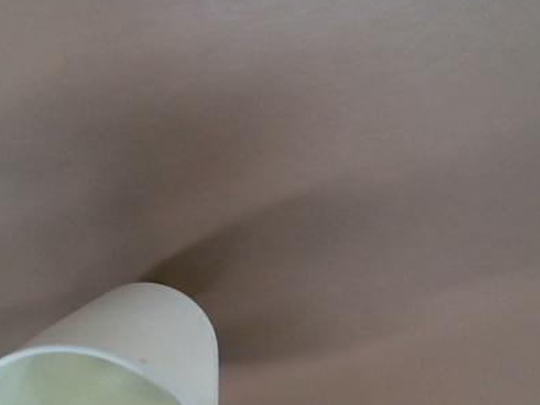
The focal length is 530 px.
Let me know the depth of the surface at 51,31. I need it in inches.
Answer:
approximately 7.8 inches
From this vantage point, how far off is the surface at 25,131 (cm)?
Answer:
approximately 20.7 centimetres
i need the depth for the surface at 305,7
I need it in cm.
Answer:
approximately 20.0 centimetres
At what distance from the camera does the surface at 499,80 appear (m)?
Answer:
approximately 0.209 metres
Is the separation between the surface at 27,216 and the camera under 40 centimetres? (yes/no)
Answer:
yes
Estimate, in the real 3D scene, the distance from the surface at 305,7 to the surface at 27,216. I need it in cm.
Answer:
approximately 13.9 centimetres
